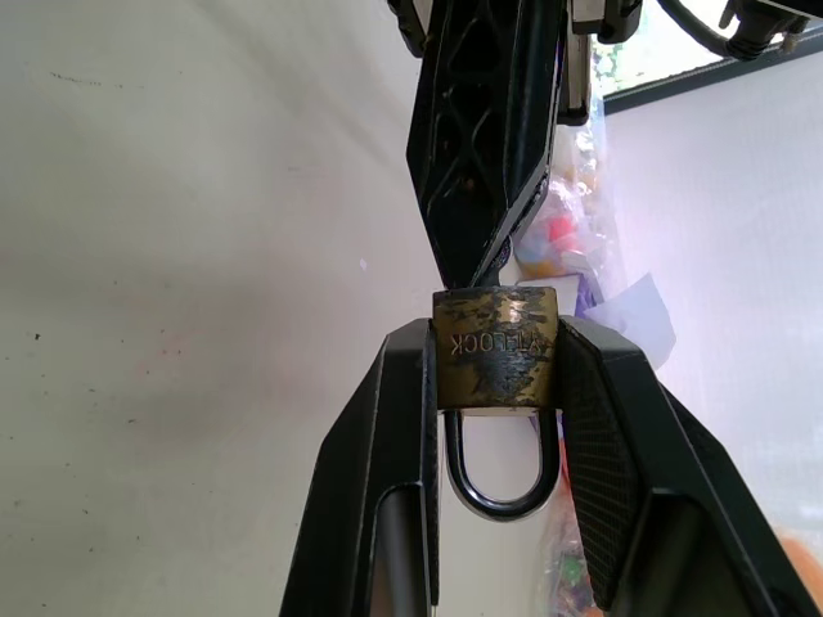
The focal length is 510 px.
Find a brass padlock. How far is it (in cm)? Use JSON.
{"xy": [495, 345], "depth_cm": 9.1}
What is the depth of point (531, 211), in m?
0.116
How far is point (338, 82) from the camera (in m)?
0.286
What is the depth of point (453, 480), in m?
0.094
